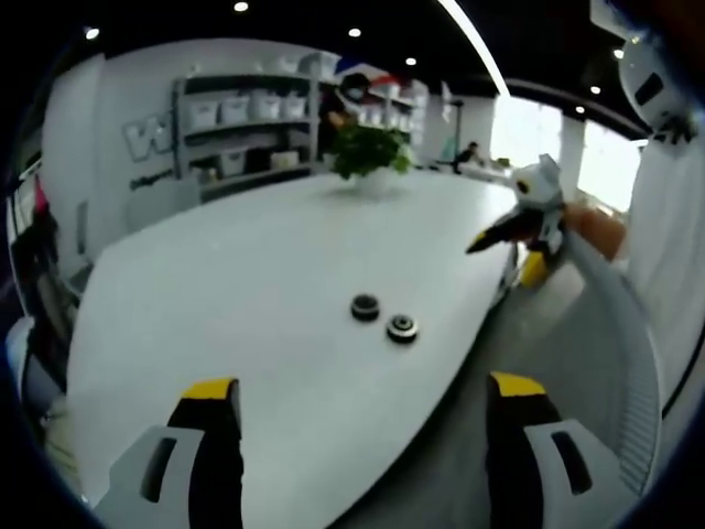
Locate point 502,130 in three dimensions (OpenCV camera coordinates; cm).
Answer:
(302.7, -295.5, 358.3)

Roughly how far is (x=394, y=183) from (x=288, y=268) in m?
0.955

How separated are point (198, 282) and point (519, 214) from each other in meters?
0.597

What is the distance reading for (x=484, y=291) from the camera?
39.0cm

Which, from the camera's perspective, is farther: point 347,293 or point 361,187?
point 361,187

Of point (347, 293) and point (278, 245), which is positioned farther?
point (278, 245)

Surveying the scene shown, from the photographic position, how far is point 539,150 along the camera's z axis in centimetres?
321.5

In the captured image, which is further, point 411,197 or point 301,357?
point 411,197

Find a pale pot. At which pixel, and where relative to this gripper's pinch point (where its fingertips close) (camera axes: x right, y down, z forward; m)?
(371,182), offset (0.049, -0.419, 0.789)

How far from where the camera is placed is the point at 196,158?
5.952ft

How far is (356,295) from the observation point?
1.250ft

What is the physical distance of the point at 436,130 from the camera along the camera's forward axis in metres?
4.302

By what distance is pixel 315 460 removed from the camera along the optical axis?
165mm

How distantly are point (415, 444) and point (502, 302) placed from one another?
273 mm

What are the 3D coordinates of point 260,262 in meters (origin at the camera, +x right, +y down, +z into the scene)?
(-0.208, -0.018, 0.465)

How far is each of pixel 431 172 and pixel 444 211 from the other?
1.130 meters

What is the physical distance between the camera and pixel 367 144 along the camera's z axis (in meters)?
0.798

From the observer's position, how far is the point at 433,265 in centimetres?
46.8
